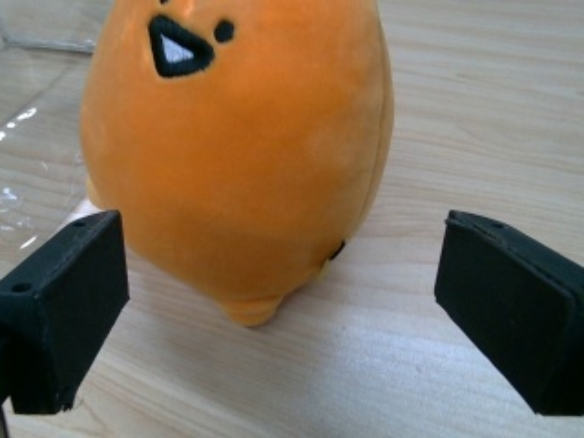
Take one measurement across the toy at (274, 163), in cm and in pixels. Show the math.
Physical span ≈ 9.9 cm
Edge pixels: (86, 163), (384, 163)
Span in the image = 384 - 86 = 298 px
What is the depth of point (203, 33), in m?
0.11
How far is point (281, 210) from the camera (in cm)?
12.0
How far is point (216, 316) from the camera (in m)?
0.18
